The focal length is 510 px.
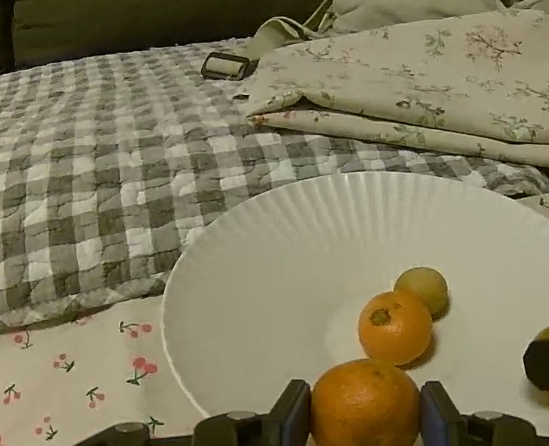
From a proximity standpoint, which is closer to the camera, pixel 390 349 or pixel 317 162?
pixel 390 349

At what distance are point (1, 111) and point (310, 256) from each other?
39.9cm

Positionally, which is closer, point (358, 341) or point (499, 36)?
point (358, 341)

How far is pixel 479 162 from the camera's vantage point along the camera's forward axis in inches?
13.10

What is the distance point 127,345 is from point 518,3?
48.7 cm

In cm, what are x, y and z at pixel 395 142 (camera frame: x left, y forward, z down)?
(-8.1, 34.1, -5.6)

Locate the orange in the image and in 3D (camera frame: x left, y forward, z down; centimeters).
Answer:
(365, 416), at (-2.4, 13.2, 5.3)

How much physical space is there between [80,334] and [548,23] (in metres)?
0.487

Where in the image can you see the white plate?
[262,277]

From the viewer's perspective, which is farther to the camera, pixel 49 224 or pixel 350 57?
pixel 350 57

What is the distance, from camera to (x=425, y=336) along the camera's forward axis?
0.721 feet

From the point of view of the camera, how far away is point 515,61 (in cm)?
43.7

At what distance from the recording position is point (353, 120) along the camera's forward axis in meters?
0.341

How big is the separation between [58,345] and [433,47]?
0.413 m

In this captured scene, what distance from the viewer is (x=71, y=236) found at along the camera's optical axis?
28.3 cm

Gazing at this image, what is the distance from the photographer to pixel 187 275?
0.242 metres

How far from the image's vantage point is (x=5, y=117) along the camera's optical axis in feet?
1.491

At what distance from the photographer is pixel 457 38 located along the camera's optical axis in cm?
45.8

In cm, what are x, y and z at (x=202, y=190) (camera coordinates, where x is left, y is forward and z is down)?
(4.4, 30.6, -1.9)
